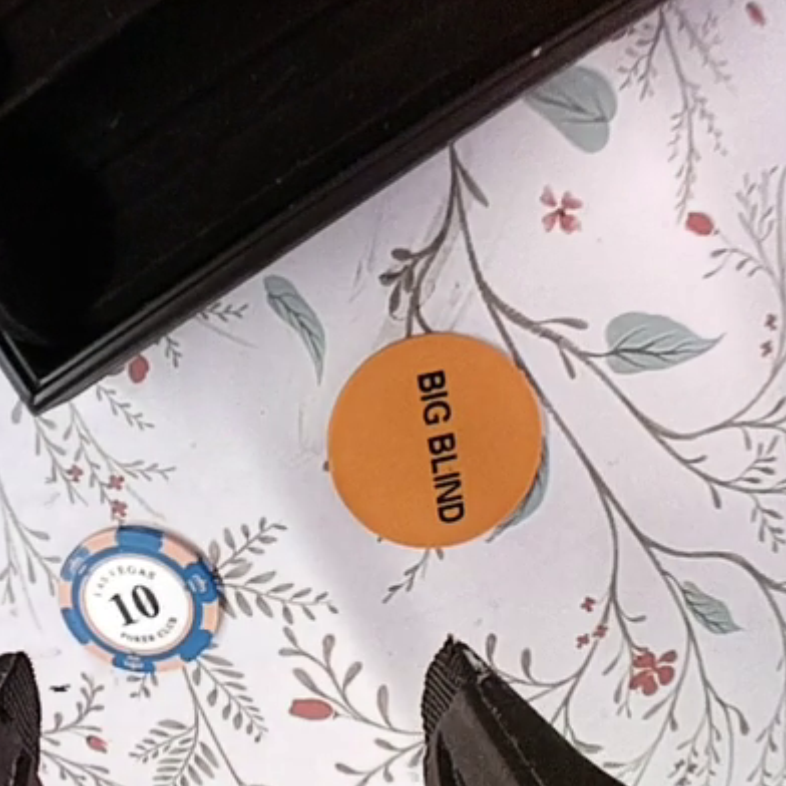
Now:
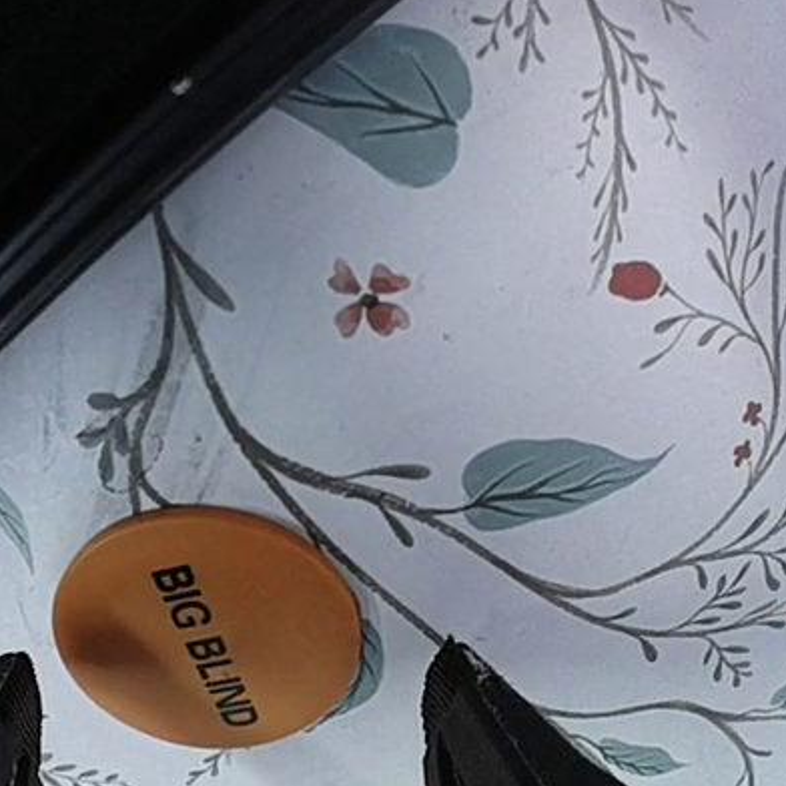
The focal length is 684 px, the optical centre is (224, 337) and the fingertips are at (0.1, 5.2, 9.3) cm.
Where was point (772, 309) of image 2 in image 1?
[779, 255]
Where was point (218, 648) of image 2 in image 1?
[450, 444]
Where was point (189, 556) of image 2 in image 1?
[442, 366]
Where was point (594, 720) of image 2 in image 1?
[679, 559]
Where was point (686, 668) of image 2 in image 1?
[740, 522]
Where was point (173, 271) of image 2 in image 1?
[456, 179]
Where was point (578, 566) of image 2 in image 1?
[670, 412]
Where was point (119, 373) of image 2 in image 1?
[414, 238]
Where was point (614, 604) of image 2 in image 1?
[693, 449]
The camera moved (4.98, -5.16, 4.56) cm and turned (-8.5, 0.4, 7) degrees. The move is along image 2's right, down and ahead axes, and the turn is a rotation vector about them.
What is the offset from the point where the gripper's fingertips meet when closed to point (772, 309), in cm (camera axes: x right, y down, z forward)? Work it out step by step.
Same point in image 1: (779, 255)
Lens distortion: too large to triangulate
Depth ≈ 8.0 cm
Right of the camera ≈ 8.3 cm
Down from the camera ≈ -0.4 cm
From the fingertips = (right, down, depth) - fingertips = (8.3, -0.4, 8.0) - (0.1, 5.2, 9.3) = (8.2, -5.6, -1.3) cm
Is that point where the fingertips would close? no
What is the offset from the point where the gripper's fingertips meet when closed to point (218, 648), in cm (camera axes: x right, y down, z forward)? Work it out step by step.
Same point in image 1: (450, 444)
Lens distortion: significant, but it mostly cancels in the depth
Without the rotation = (450, 444) rotated by (8.5, -0.4, -7) degrees = (448, 314)
Parallax in y = 314 - 648 = -334 px
Pixels from centre = 314 - 337 = -23 px
Depth = (focal length * move down - pixels from centre * move ahead) / parallax = (684 * (-5.16) - (-23) * 4.56) / (-334) = (-3529.44 - (-104.88)) / (-334) = -3424.56 / (-334) = 10.3 cm
Right of the camera ≈ -0.1 cm
Down from the camera ≈ 5.0 cm
From the fingertips = (right, down, depth) - fingertips = (-0.1, 5.0, 10.3) - (0.1, 5.2, 9.3) = (-0.2, -0.2, 1.0) cm
Is that point where the fingertips would close? maybe
